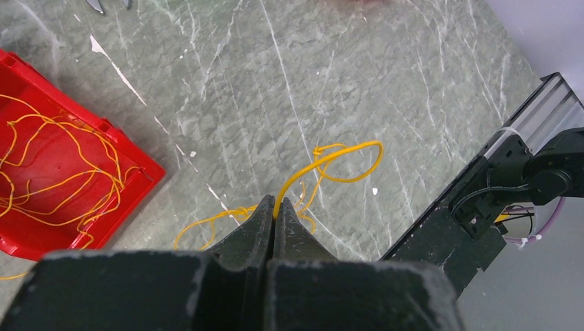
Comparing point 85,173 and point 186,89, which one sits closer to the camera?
point 85,173

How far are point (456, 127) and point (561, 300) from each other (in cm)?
33.0

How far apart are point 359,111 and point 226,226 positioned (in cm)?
24.1

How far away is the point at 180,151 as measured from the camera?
0.34 metres

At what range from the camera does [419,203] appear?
430 mm

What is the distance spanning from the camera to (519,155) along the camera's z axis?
1.618 ft

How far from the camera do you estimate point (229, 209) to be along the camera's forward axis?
35.1 centimetres

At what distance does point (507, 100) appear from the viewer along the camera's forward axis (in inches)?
20.47

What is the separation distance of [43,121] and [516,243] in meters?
0.66

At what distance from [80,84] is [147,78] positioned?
6.9 cm

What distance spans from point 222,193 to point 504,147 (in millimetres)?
460

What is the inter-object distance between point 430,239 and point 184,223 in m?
0.34

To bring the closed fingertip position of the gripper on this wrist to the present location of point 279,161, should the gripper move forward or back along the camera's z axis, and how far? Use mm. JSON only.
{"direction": "forward", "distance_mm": 229}

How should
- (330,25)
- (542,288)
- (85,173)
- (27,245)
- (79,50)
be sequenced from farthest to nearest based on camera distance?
(542,288) > (330,25) > (79,50) > (85,173) > (27,245)

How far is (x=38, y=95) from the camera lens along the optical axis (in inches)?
11.99

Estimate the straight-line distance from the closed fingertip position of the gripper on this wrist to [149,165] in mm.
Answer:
193

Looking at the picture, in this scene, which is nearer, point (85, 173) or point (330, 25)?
point (85, 173)

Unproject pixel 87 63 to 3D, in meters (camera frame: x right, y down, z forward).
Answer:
(-0.228, -0.116, 0.330)

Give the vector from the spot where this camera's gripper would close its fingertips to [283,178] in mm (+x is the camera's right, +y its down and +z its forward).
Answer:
(-4, -4, 227)

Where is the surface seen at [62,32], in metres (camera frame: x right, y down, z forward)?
(-0.255, -0.150, 0.327)

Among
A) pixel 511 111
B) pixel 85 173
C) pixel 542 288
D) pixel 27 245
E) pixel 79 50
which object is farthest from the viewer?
pixel 511 111

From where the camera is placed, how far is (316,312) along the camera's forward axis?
3.0cm

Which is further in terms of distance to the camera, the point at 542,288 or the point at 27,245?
the point at 542,288

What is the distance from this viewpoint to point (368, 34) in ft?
1.48

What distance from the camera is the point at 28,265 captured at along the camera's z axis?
0.29 meters

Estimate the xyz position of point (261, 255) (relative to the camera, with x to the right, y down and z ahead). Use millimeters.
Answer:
(-8, 23, 78)

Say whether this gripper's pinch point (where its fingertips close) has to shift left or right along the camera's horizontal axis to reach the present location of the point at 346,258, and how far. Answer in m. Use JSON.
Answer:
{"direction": "right", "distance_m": 0.077}
